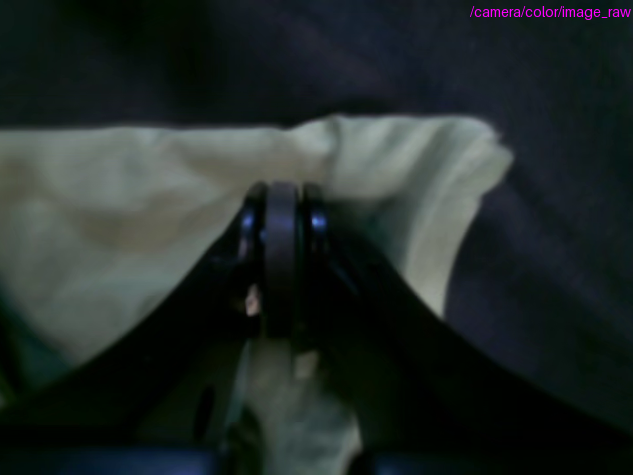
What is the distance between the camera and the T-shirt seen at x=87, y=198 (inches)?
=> 4.6
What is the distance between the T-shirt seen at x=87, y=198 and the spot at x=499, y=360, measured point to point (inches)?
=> 6.5
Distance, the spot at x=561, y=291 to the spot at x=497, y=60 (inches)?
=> 3.4
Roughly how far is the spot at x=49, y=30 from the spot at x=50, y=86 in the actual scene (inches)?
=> 0.7
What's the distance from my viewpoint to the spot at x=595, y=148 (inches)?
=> 5.2
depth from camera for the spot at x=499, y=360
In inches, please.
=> 5.8
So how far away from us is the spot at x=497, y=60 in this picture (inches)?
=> 4.9
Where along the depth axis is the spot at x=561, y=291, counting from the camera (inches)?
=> 5.6
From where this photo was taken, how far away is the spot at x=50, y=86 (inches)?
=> 4.6
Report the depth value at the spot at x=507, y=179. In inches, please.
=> 5.2
